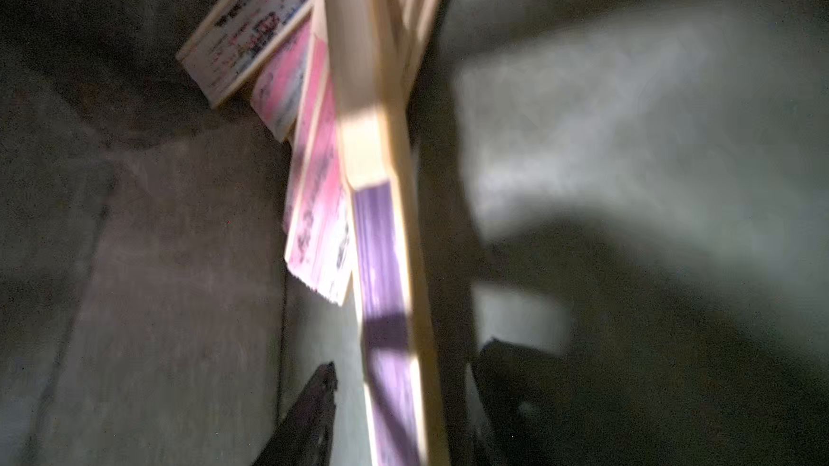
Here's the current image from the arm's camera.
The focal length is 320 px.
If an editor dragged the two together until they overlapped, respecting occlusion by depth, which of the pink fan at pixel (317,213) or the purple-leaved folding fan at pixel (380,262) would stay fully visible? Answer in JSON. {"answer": "the purple-leaved folding fan"}
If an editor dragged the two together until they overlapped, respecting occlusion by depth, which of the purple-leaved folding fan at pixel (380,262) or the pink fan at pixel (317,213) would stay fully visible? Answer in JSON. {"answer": "the purple-leaved folding fan"}
